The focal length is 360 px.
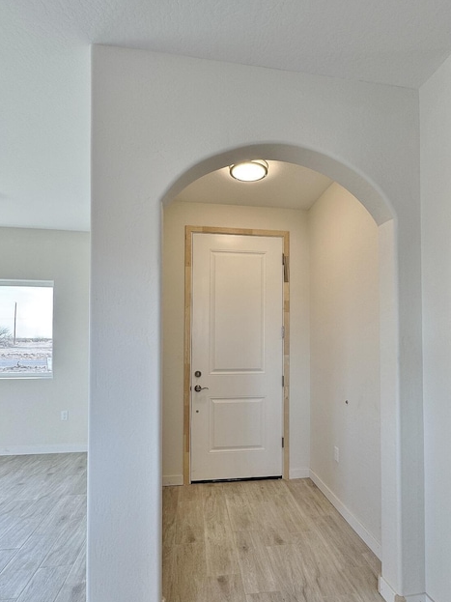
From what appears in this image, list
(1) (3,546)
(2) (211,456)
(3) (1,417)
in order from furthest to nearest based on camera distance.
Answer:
1. (3) (1,417)
2. (2) (211,456)
3. (1) (3,546)

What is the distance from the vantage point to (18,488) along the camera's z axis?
318cm

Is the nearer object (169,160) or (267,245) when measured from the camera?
(169,160)

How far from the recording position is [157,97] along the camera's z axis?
1.66 m

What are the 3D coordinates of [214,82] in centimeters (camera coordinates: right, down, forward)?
(-4, -98, 171)

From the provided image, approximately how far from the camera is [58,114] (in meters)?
2.28

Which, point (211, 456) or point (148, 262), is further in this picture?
point (211, 456)

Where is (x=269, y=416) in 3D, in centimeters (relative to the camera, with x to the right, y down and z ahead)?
(42, 109, 321)

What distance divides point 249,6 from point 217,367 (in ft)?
8.09

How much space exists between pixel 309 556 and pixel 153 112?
2.49m

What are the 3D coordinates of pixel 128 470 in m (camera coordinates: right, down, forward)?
(-0.40, 0.70, 1.44)

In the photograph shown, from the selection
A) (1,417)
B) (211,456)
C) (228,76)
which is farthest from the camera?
(1,417)

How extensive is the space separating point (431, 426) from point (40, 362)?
167 inches

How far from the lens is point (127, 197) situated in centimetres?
158

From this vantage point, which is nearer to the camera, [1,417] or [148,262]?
[148,262]

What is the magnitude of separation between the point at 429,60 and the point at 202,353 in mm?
2469

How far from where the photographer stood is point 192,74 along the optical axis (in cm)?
170

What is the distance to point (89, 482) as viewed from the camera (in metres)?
1.43

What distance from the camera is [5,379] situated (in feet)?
13.9

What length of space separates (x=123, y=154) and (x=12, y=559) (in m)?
2.40

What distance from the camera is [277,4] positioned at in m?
1.44

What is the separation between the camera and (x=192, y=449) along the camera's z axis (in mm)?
3109

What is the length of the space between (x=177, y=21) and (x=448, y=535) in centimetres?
242
